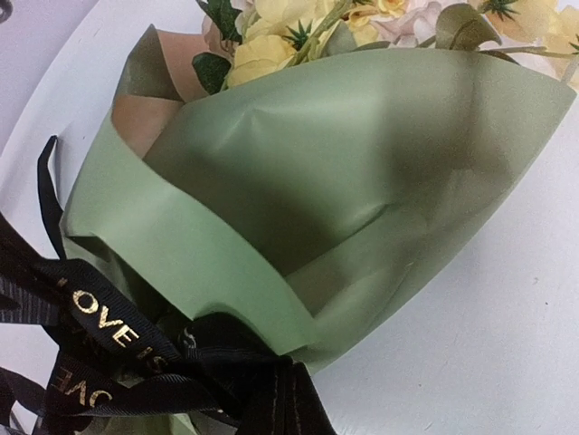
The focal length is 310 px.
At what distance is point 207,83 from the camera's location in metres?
0.16

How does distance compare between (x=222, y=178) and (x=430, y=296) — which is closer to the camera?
(x=222, y=178)

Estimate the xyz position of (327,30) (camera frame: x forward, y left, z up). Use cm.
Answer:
(13.1, -2.1, 9.0)

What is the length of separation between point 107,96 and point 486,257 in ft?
1.17

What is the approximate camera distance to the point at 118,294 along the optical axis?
87mm

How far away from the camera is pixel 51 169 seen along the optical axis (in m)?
0.29

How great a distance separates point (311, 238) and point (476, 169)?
0.192 feet

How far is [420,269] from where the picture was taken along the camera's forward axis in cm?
8.5

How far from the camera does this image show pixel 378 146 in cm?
9.1

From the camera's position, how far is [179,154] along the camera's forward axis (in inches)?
4.38

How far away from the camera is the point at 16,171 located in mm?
341

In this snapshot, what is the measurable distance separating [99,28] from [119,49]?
157mm

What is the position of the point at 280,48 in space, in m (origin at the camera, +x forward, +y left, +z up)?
(0.142, 0.001, 0.085)

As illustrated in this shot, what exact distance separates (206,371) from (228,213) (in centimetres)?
5.3

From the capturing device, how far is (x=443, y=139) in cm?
8.3

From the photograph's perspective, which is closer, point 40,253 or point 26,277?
point 26,277

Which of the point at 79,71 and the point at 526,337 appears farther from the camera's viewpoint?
the point at 79,71

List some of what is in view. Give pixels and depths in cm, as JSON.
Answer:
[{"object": "cone", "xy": [361, 181], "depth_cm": 9.6}, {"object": "ribbon", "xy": [99, 331], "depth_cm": 8.8}, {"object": "flowers", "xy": [289, 27], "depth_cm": 14.8}]
